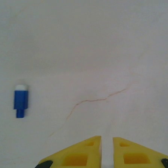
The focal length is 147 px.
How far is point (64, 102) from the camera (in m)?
0.191
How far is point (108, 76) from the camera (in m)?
0.201
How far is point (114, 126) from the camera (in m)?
0.198
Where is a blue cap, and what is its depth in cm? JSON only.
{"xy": [21, 101], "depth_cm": 17.4}
